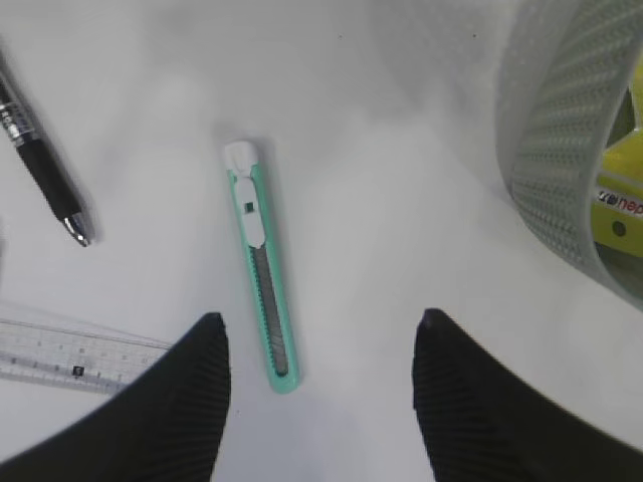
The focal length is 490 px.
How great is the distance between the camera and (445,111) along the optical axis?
245mm

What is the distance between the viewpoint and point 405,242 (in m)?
0.251

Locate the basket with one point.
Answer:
(563, 150)

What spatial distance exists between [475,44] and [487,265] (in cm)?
11.0

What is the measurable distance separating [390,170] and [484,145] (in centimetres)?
4.9

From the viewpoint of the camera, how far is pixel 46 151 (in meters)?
0.233

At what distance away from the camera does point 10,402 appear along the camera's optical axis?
0.826ft

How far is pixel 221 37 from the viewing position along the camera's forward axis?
0.776ft

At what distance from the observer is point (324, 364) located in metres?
0.257

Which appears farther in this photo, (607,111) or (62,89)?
(62,89)

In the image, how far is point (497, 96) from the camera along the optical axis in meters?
0.245

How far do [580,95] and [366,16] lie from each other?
0.353 ft

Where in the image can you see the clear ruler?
[71,352]

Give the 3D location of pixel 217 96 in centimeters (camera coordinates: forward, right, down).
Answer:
(23.9, -5.1, -6.1)

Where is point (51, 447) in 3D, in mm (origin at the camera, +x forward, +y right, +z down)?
(68, -37, 31)

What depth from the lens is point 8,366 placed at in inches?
9.70

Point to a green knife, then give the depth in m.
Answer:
[263, 267], 0.241 m

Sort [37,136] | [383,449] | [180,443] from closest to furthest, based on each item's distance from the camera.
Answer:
[180,443]
[37,136]
[383,449]

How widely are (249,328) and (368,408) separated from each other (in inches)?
2.96

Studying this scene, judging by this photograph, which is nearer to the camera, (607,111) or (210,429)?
(210,429)
